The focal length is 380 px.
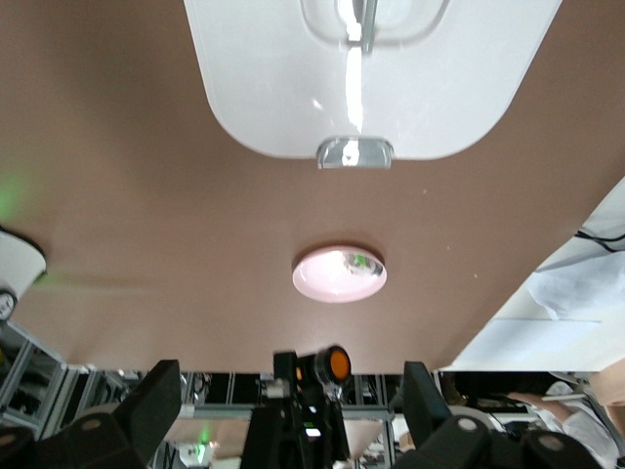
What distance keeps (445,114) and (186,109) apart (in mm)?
314

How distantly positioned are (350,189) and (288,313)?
1.411 feet

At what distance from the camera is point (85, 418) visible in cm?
10.5

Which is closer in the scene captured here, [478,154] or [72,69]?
[72,69]

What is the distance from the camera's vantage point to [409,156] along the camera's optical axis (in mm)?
328

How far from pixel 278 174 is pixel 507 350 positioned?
95.3 centimetres

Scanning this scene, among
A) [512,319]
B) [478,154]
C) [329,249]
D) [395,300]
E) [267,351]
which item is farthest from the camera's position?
[267,351]

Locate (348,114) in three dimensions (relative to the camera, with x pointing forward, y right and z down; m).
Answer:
(0.292, 0.025, -0.096)

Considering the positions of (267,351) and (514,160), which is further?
(267,351)

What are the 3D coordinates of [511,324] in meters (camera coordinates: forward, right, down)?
(0.983, 0.511, 0.225)

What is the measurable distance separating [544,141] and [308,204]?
34.1 centimetres

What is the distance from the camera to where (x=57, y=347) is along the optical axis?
106.4 cm

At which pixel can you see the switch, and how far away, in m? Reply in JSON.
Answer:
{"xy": [354, 153], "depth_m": 0.318}

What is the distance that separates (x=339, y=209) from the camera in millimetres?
608

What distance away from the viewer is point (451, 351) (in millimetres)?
1107

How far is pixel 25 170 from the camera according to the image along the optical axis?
536 millimetres

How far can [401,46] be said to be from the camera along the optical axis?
0.251 metres

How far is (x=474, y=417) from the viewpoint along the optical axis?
108 mm
